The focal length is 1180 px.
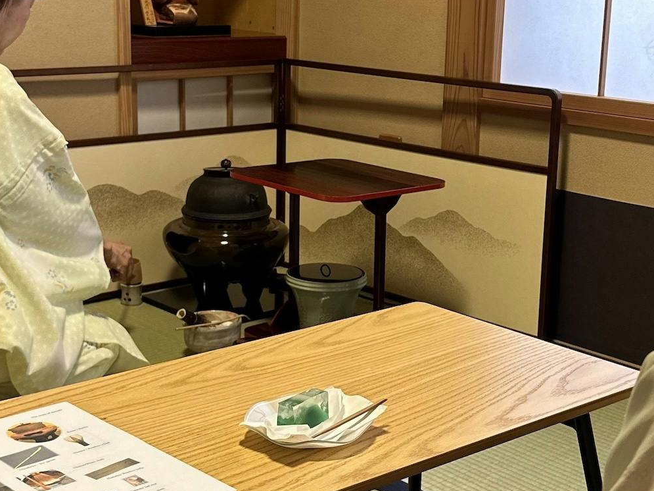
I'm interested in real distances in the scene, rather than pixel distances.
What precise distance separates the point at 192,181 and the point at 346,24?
82 centimetres

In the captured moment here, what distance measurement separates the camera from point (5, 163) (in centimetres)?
281

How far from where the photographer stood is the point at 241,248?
12.7 feet

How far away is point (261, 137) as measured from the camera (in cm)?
450

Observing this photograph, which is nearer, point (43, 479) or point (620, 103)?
point (43, 479)

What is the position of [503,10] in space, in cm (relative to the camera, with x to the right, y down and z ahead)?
(57, -76, 381)

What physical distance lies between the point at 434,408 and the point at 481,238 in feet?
6.66

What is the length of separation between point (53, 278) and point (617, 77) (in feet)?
5.69

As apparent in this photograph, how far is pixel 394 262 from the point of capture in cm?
415

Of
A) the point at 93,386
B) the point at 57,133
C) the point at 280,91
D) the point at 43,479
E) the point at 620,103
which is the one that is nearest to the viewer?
the point at 43,479

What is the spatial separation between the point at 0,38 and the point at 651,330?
6.51ft

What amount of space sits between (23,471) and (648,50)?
73.1 inches

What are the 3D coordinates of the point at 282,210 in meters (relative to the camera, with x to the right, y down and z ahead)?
(-0.17, -0.13, 4.48)

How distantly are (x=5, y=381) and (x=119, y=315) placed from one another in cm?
99

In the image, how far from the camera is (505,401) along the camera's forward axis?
185 cm

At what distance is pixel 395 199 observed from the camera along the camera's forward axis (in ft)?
11.9

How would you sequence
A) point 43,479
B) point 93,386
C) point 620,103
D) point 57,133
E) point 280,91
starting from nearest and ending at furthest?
point 43,479, point 93,386, point 57,133, point 620,103, point 280,91

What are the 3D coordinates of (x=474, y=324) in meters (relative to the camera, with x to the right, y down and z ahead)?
(0.28, 0.15, 2.27)

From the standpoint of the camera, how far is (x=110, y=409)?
1756 millimetres

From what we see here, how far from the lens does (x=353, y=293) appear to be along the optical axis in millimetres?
3652

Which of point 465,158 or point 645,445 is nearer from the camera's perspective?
point 645,445

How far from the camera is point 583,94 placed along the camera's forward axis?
3590 mm
